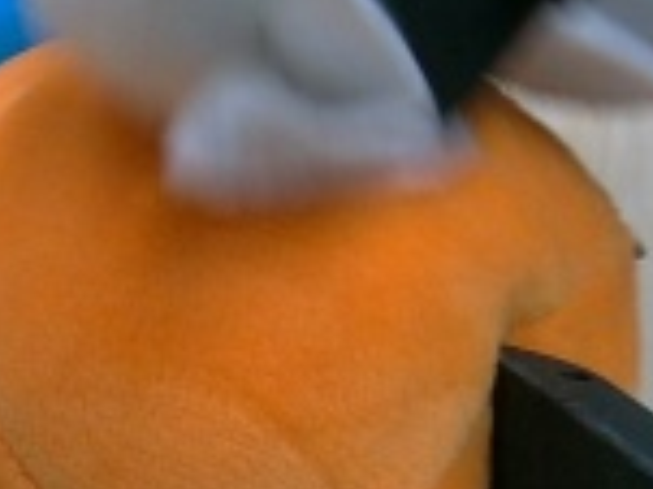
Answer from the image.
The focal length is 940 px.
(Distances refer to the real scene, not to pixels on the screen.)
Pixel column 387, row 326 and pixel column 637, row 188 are 26.4 centimeters apart.
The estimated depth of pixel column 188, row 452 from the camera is 7.6 centimeters.
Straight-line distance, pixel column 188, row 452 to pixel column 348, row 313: 1.8 centimeters.
